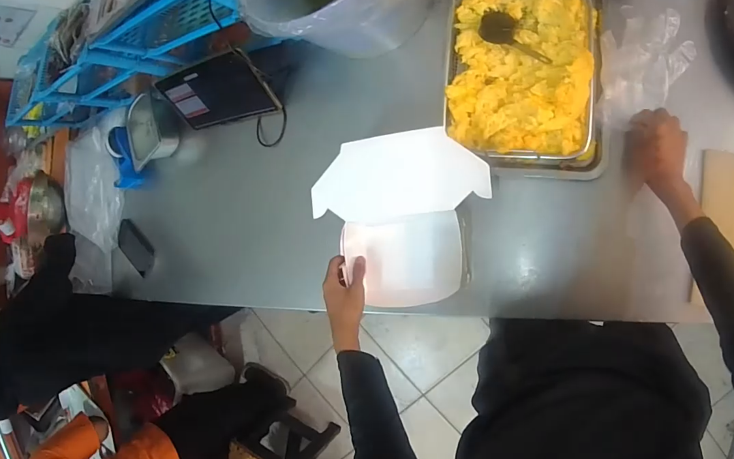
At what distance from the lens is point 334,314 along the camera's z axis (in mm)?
608

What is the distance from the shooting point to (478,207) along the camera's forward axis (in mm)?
626

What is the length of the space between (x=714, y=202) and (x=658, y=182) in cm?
14.7

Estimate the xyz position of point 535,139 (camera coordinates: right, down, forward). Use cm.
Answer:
(23.0, -13.3, 55.1)

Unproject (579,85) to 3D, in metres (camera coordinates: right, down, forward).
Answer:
(0.276, -0.211, 0.503)

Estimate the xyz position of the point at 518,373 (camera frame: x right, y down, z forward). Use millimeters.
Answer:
(161, 156, 414)

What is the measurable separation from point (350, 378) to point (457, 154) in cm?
34.0

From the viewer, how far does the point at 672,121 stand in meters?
0.444

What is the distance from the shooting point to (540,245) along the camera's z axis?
1.945 feet

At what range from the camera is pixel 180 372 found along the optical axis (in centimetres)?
150.2

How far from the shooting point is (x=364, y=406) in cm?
51.5

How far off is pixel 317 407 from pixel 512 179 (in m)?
1.389

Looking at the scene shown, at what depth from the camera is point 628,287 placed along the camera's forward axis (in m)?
0.543

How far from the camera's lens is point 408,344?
1545mm

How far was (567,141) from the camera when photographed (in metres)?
0.530

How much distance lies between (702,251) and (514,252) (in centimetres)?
29.2
